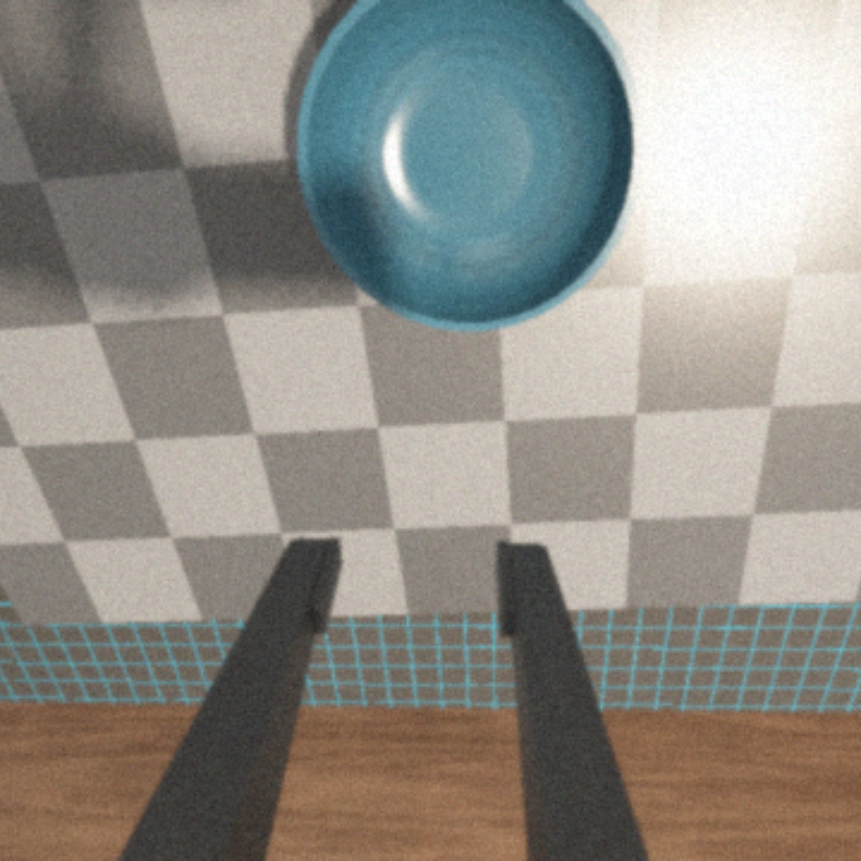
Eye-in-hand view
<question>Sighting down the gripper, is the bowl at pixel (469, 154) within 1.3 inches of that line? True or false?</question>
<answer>false</answer>
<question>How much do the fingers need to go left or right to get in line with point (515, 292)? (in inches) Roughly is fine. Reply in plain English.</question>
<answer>The left/right gap between the gripper fingers and point (515, 292) measures 1 inch to the right.</answer>
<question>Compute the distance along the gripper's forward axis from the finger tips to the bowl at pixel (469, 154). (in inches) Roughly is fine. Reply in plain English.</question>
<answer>Depth-wise, along the approach, the bowl at pixel (469, 154) lies in front of the fingers by 6 inches.</answer>
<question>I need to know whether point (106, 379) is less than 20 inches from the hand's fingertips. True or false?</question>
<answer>true</answer>
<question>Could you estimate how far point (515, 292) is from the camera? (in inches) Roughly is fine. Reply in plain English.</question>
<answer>The range from the camera to point (515, 292) is 9 inches.</answer>
